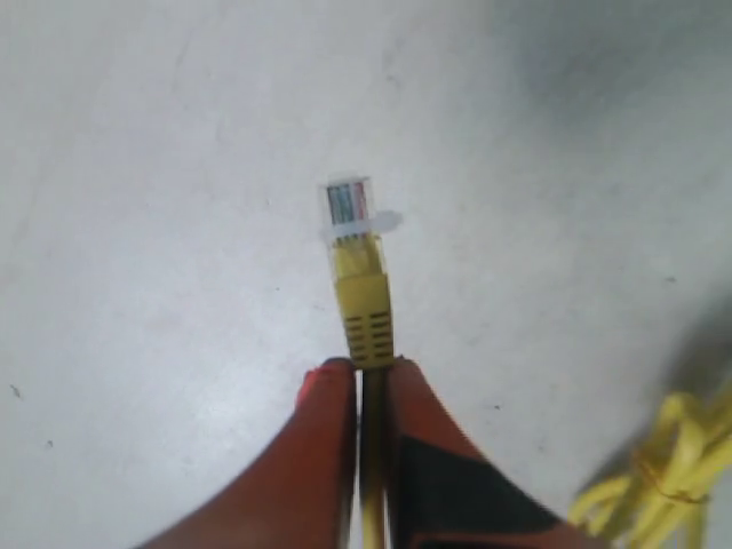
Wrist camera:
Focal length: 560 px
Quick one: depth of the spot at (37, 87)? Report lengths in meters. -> Around 0.188m.
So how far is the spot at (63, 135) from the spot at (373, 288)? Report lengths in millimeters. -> Around 142mm.
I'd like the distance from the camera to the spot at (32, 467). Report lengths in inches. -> Around 9.5in.
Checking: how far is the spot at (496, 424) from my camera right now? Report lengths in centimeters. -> Around 20.5cm.
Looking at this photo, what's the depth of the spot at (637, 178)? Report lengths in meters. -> Around 0.170m.
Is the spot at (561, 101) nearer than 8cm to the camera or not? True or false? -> False.
